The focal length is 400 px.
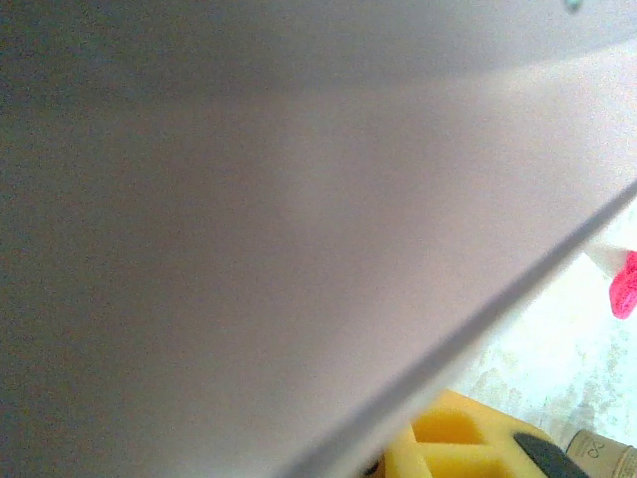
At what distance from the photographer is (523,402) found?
0.24m

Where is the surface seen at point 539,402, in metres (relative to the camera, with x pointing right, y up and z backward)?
(0.144, -0.107, -0.256)

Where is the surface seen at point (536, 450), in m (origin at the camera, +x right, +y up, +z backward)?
(0.032, -0.031, -0.057)

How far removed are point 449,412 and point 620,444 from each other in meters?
0.34

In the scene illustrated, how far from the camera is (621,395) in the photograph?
0.40 metres

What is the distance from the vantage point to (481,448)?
0.192 ft

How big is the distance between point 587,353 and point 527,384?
11.4cm

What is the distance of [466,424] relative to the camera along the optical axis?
65 millimetres

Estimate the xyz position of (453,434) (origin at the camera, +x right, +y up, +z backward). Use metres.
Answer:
(0.022, -0.032, -0.065)

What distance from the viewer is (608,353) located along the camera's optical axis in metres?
0.35

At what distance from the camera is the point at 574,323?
0.29 meters

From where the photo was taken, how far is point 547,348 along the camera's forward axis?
258 mm

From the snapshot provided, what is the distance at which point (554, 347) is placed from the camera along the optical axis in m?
0.27

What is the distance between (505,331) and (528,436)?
0.17m

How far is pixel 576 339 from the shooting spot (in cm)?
29.5
